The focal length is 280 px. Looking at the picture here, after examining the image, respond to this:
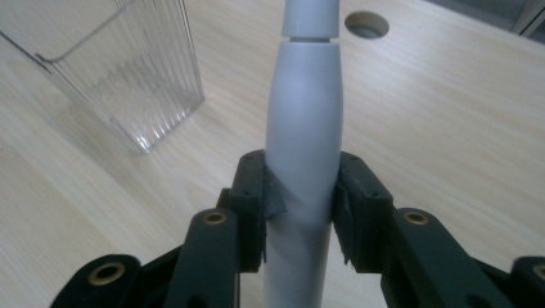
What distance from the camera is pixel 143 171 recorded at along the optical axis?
0.226 meters

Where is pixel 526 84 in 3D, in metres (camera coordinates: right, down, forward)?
(0.254, -0.070, 0.277)

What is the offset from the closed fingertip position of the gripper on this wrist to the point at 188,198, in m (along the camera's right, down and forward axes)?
(-0.073, 0.028, 0.103)

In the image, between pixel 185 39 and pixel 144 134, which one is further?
pixel 144 134

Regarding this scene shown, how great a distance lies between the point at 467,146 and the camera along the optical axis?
0.242 meters

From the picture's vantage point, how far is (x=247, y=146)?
23.8 centimetres

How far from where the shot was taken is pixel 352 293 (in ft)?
0.608

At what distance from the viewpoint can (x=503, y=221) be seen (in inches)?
8.28

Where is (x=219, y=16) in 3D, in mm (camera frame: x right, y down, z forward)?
(-61, -160, 322)

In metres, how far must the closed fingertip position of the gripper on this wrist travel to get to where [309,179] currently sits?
0.028

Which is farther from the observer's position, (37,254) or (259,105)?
(259,105)

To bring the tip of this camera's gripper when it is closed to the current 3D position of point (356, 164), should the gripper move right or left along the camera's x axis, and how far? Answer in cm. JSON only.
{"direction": "right", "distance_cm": 1.9}

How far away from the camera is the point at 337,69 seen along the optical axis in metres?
0.080

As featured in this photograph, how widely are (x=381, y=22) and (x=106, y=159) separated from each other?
32.5cm

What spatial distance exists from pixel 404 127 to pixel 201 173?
18.2cm

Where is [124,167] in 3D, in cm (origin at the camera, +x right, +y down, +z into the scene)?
(-12.1, 1.1, 22.7)

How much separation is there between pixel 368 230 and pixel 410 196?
16.7 cm

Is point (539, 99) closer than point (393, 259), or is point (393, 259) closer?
point (393, 259)

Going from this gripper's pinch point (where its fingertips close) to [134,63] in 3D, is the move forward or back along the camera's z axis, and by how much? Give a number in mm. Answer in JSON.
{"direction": "forward", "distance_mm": 61}

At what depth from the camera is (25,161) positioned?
0.751 feet

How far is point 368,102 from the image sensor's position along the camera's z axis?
0.867 feet

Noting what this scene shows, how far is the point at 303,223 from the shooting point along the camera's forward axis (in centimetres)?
8.9

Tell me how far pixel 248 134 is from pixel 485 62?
26.1cm

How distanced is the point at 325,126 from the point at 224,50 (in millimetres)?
246

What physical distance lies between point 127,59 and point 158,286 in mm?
148

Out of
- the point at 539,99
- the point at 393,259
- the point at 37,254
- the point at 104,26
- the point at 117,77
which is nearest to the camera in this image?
the point at 393,259

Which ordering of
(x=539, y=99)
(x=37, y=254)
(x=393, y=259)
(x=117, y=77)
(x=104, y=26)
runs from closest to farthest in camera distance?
(x=393, y=259) < (x=104, y=26) < (x=117, y=77) < (x=37, y=254) < (x=539, y=99)
